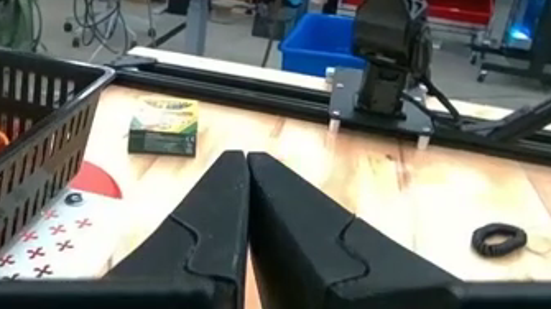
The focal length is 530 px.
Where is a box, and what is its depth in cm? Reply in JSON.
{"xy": [165, 124], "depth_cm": 58.0}
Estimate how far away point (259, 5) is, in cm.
213.1
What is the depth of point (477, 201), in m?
0.534
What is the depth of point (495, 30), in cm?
372.6
